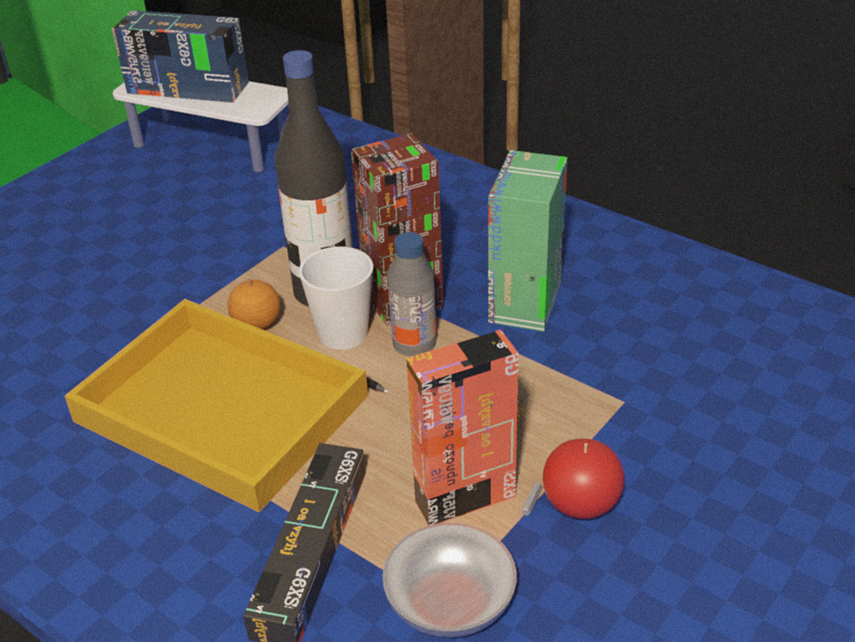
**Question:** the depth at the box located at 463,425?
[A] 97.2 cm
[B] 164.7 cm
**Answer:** A

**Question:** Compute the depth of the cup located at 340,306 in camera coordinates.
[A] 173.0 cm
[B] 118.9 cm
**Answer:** B

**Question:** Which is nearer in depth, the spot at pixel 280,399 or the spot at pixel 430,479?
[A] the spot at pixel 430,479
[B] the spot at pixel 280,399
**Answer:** A

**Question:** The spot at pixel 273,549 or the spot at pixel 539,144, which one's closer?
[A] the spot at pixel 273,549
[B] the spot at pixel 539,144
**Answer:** A

